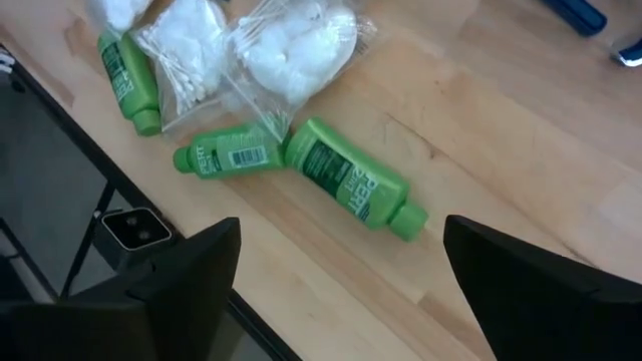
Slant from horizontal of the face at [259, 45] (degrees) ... 11 degrees
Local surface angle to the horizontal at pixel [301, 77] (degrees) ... 14 degrees
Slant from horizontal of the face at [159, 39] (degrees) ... 6 degrees
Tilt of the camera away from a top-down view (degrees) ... 24 degrees
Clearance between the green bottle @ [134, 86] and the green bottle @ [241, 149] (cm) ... 3.5 cm
